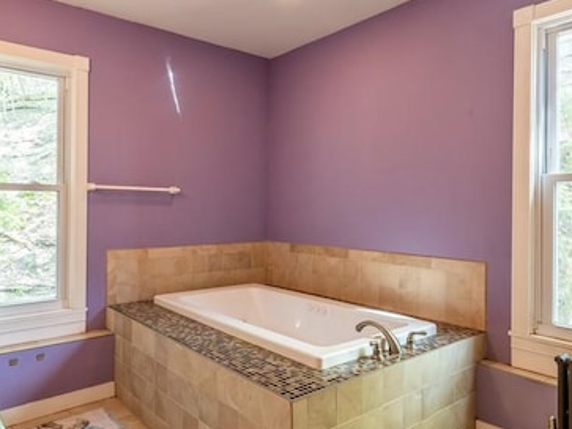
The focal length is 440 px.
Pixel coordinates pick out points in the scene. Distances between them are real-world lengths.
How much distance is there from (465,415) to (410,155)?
1.46 m

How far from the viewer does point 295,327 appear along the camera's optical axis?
3053mm

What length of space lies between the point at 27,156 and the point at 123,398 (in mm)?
1594

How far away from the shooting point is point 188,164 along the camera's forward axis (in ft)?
10.5

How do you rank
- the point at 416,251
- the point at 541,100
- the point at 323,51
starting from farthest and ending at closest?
the point at 323,51, the point at 416,251, the point at 541,100

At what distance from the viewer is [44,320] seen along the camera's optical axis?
97.8 inches

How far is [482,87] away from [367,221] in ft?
3.32

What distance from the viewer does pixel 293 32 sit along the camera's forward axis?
319 cm

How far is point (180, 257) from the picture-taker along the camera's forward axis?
3.16 m

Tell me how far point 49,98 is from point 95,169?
0.51 metres

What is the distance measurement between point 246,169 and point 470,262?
5.90 ft

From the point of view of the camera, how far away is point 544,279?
2.35 metres

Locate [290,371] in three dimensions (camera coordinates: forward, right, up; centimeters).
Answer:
(183, 1, -64)

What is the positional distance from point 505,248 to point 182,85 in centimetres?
228

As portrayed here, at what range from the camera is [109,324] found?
2.74m

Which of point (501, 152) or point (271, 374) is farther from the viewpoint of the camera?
point (501, 152)

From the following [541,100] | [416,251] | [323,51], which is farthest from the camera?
[323,51]

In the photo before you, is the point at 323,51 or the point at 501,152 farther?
the point at 323,51

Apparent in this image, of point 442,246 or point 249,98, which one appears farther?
point 249,98

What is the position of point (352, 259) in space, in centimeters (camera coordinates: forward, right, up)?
(310, 43, -31)

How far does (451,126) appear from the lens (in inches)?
104

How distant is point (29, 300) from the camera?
2491mm

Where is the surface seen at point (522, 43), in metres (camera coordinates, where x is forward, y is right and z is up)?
(2.36, 1.13, 0.84)
